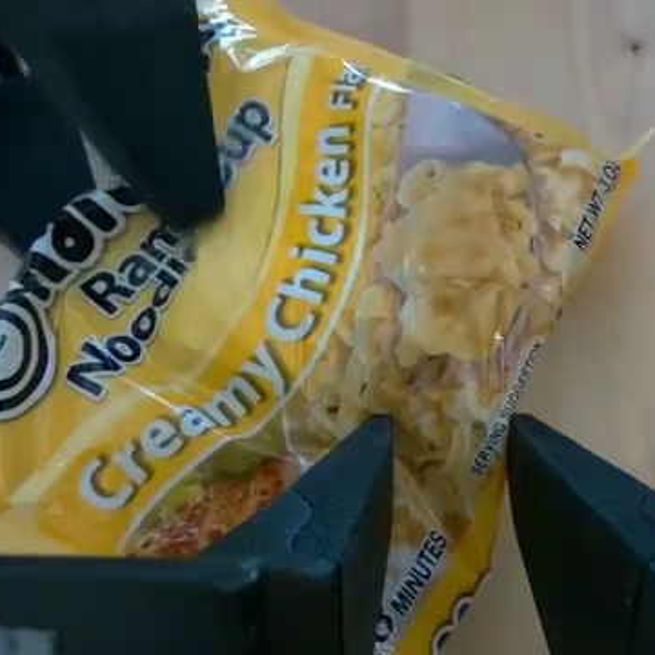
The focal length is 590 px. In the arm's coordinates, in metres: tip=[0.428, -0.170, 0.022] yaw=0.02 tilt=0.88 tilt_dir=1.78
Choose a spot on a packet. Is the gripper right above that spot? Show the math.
Packet: pixel (135, 397)
Where the gripper would land: (447, 436)
Gap right in the image ≈ -0.059 m
Gap up in the image ≈ 0.008 m
Image right, in the arm's axes = (cos(yaw), sin(yaw)) = (cos(0.02), sin(0.02)) = (1.000, 0.020)
Image up, in the arm's axes = (-sin(yaw), cos(yaw)) = (-0.020, 1.000)
Move = gap right × image right + gap up × image up = -0.059 × (1.000, 0.020) + 0.008 × (-0.020, 1.000) = (-0.059, 0.007) m
Target = tip + move = (0.428, -0.170) + (-0.059, 0.007) = (0.369, -0.163) m
Distance to move = √((-0.059)² + 0.007²) = 0.059 m
Lined up (within 0.02 m)? 0.059 ≥ 0.02, so no
